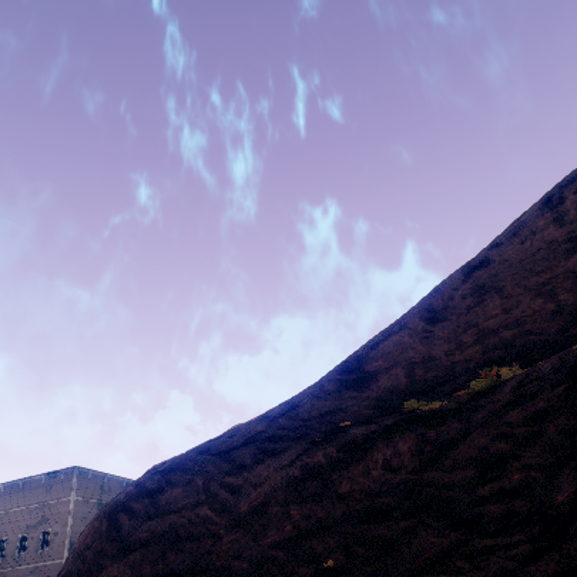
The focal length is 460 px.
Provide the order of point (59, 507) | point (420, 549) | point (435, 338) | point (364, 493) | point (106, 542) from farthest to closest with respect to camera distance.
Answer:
point (59, 507) → point (435, 338) → point (106, 542) → point (364, 493) → point (420, 549)

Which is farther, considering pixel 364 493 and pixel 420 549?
pixel 364 493

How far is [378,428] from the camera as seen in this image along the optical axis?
9.70 m

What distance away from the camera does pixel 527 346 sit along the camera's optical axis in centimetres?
1092

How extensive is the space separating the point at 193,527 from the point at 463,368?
791 cm

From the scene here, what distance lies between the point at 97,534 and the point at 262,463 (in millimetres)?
4890

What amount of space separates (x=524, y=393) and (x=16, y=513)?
3680 centimetres

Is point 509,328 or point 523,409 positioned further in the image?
point 509,328

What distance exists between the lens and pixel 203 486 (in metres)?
11.6

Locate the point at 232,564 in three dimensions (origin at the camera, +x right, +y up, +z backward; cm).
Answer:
(-109, -546, -832)

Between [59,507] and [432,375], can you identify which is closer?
[432,375]

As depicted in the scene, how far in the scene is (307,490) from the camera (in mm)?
9167

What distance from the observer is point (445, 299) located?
570 inches

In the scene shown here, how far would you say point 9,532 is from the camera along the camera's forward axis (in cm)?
3106

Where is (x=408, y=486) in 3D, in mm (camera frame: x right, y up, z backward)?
(2184, -3651, -7854)

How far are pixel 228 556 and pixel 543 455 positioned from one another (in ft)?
20.4

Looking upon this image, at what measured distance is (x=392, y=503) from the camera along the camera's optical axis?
7.72 meters

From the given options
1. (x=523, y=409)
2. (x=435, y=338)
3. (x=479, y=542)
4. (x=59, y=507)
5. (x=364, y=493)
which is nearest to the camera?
(x=479, y=542)

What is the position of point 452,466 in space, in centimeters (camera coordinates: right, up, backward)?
(288, -317, -761)

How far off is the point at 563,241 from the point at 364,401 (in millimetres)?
6959

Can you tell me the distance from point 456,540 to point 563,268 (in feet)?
28.2

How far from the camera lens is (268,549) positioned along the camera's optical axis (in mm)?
8311

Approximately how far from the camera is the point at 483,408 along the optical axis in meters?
8.48
